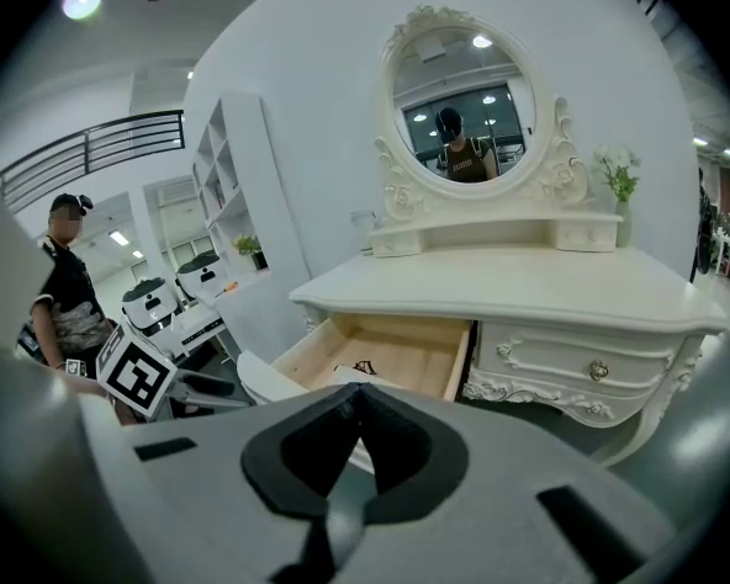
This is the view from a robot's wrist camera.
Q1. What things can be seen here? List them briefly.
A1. Vanity table, mirror, drawers, flowers in a vase, shelves, potted plant, person, railing, black-and-white marker

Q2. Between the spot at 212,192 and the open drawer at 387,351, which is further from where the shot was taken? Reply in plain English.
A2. Between the open drawer at 387,351 and the spot at 212,192, the greater distance from the camera belongs to the spot at 212,192.

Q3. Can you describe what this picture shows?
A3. A gripper faces a cream-colored carved vanity table with a mirror and an open drawer, while a person in a cap stands off to the left.

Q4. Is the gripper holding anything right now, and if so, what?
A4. Nothing that can be seen

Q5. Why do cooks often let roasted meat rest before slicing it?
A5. Resting helps the meat keep more of its juices when it is cut.

